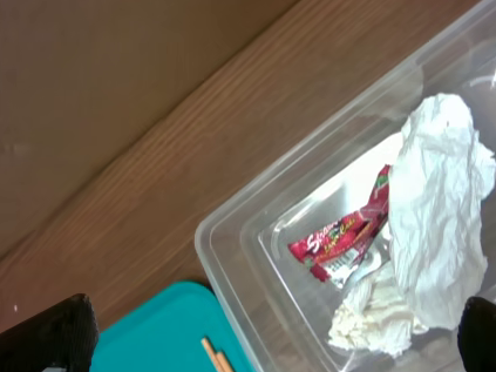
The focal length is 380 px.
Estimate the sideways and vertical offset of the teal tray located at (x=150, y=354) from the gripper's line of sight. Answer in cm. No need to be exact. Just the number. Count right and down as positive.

-15, 30

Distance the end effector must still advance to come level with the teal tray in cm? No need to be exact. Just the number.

24

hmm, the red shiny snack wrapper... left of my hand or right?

right

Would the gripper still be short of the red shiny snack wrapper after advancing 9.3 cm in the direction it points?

yes

